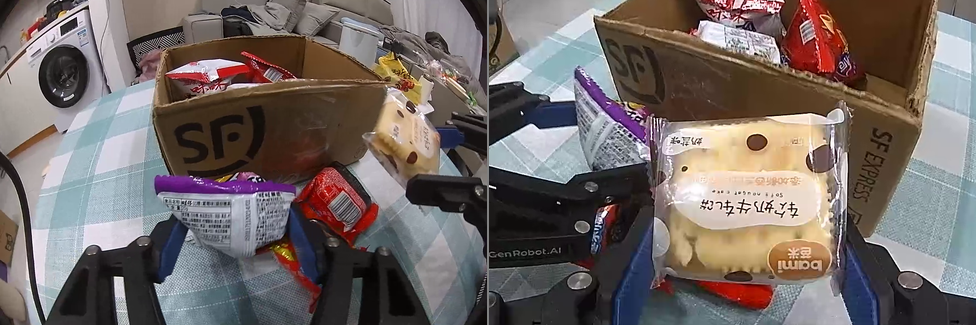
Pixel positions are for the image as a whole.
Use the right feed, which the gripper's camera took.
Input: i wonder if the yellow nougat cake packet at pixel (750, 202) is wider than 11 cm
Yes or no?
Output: no
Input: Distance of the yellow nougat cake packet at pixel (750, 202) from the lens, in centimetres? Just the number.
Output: 10.7
